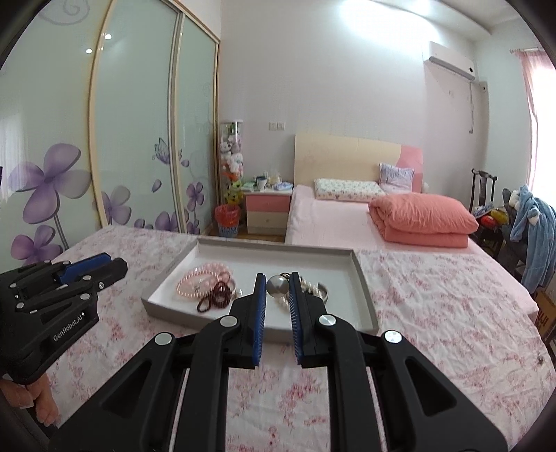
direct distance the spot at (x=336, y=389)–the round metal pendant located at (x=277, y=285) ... 0.076 m.
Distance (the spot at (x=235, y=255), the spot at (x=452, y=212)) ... 1.321 m.
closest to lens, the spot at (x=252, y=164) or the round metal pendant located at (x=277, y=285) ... The round metal pendant located at (x=277, y=285).
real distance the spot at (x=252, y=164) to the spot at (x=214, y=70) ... 1.244 m.
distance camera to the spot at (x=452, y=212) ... 1.009 m.
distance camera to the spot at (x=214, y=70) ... 1.873 m.
